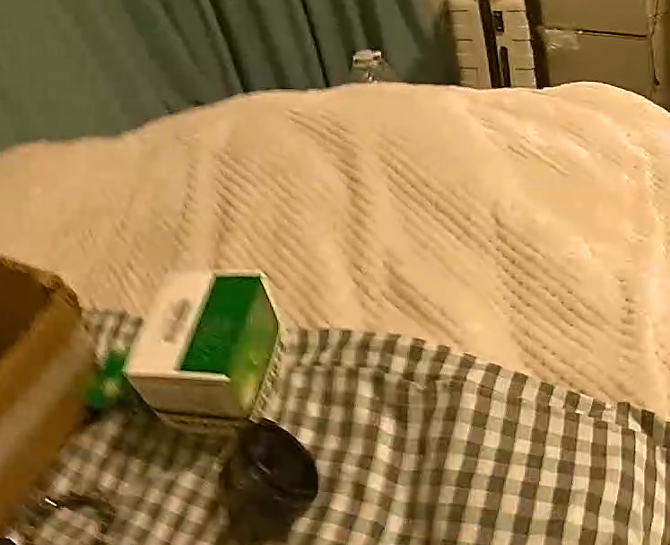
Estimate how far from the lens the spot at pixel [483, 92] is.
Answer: It's about 66.0 cm away.
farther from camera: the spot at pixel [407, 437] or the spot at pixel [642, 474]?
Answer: The more distant is the spot at pixel [407, 437].
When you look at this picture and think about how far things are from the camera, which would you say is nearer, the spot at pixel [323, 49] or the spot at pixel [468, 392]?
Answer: The spot at pixel [468, 392], I think.
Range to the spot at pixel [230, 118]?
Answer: Roughly 69.3 cm.
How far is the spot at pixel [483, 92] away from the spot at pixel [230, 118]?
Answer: Roughly 32.1 cm in a straight line.
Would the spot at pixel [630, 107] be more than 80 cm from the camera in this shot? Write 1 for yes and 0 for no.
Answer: 0
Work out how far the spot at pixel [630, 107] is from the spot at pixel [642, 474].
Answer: 48.3 cm or so.
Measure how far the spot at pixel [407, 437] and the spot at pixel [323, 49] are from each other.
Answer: About 231.4 cm apart.
